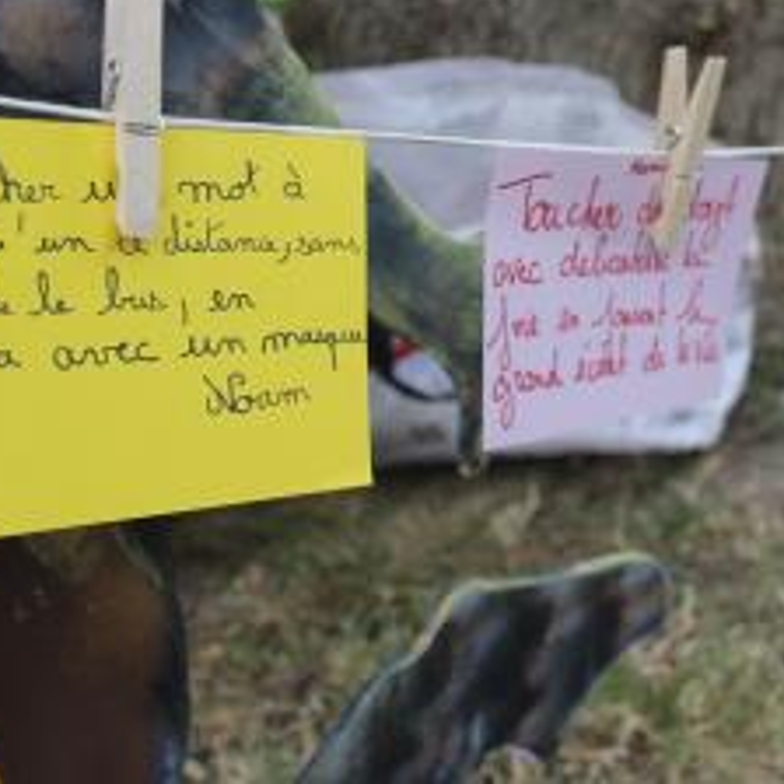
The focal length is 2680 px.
What is the depth value of the magenta paper note at [603, 292] in centimeters? Digits only. -> 83.3
Estimate depth: the wooden clothespin at [134, 89]. Report lengths in centimeters. Digits only. -> 72.1
